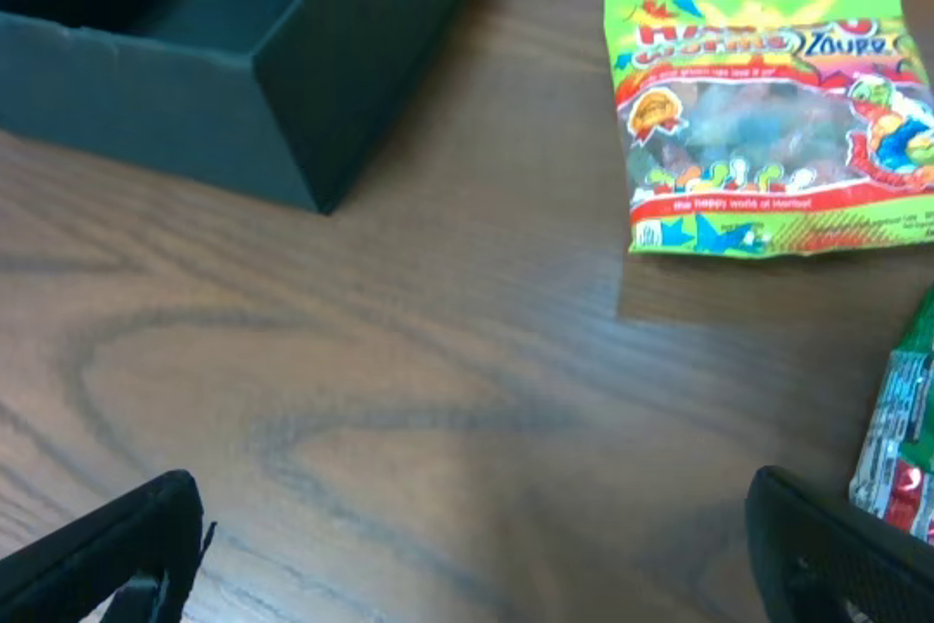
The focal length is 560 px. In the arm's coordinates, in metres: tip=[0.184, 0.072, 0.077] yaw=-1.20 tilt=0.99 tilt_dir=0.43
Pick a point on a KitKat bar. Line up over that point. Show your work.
KitKat bar: at (933, 478)
Going straight down, the gripper lands at: (492, 579)
Error right in the image ≈ 0.126 m
Error up in the image ≈ 0.023 m
Image right, in the arm's axes = (cos(yaw), sin(yaw)) = (cos(-1.20), sin(-1.20)) = (0.362, -0.932)
Image up, in the arm's axes = (-sin(yaw), cos(yaw)) = (0.932, 0.362)
Move = error right × image right + error up × image up = 0.126 × (0.362, -0.932) + 0.023 × (0.932, 0.362) = (0.067, -0.109) m
Target = tip + move = (0.184, 0.072) + (0.067, -0.109) = (0.251, -0.037) m
Distance to move = √(0.067² + (-0.109)²) = 0.128 m
Already lined up (within 0.02 m)? 0.128 ≥ 0.02, so no
